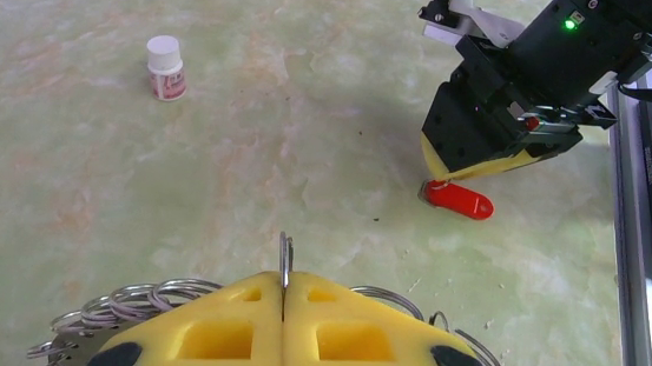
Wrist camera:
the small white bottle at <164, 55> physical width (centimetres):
2.7
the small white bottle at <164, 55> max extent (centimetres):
5.6
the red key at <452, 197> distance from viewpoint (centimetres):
33.6
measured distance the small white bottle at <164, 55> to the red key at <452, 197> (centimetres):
24.5
